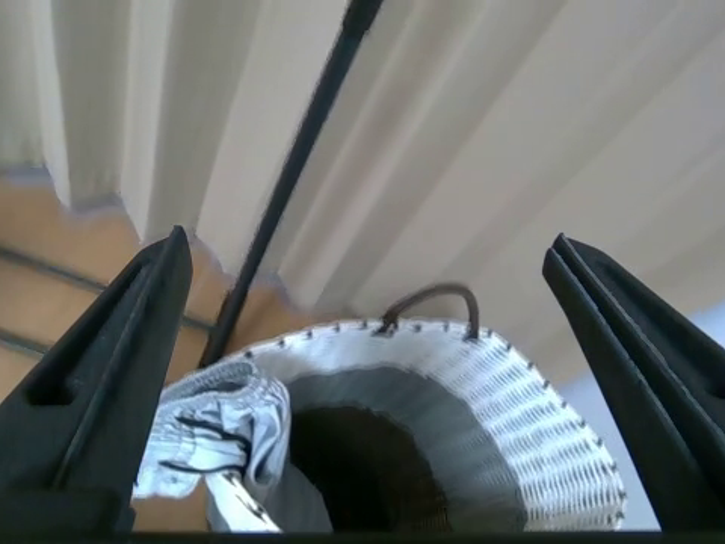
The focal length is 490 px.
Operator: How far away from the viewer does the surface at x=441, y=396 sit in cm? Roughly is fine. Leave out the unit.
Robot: 80
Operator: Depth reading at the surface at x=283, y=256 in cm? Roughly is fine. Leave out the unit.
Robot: 110
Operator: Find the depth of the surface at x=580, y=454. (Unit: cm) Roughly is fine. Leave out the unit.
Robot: 68
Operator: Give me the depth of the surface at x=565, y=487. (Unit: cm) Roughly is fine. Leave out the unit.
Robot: 69
